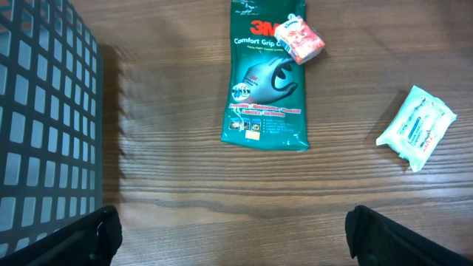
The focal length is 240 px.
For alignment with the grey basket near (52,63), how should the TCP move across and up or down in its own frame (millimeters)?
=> The alignment correction needed for the grey basket near (52,63) in the gripper frame is 206 millimeters to the left and 26 millimeters up.
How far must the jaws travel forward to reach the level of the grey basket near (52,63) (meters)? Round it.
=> About 0.20 meters.
